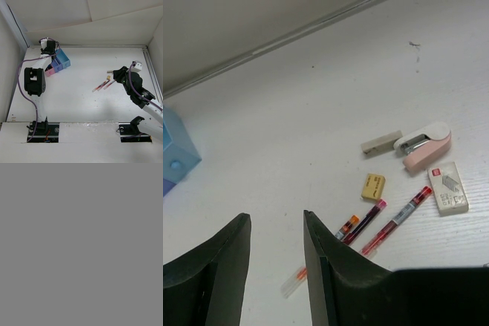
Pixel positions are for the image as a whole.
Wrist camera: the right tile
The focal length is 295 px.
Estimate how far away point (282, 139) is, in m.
0.493
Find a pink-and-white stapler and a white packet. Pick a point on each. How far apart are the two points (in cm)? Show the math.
Pink-and-white stapler: at (423, 143), depth ≈ 35.6 cm
White packet: at (448, 189), depth ≈ 32.9 cm
Offset in the image plane ≈ 5.8 cm
Depth offset = 35.6 - 32.9 = 2.7 cm
Straight-line distance = √(offset in the image plane² + depth offset²) = √(5.8² + 2.7²) = 6.4 cm
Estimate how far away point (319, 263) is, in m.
0.082
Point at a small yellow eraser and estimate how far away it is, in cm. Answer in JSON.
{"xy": [373, 186], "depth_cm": 37.6}
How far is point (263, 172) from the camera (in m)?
0.488
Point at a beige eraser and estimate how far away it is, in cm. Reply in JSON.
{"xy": [382, 142], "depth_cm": 38.5}
